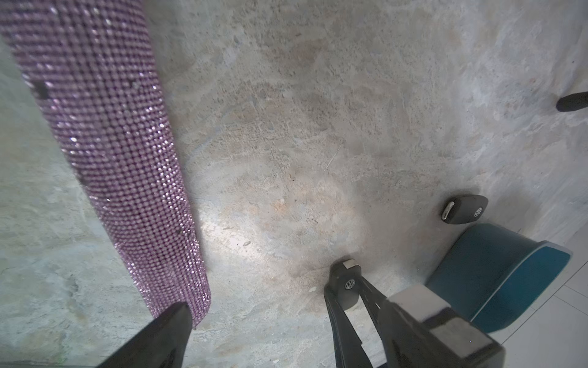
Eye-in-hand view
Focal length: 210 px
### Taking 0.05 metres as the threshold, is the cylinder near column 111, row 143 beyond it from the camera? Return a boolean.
True

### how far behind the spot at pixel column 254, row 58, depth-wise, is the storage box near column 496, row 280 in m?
0.130 metres

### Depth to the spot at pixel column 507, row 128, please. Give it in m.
0.232 metres

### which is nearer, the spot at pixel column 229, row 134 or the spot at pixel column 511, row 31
The spot at pixel column 229, row 134

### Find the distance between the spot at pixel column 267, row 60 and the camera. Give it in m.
0.116 metres

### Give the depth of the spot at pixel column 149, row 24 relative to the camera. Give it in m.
0.093 metres

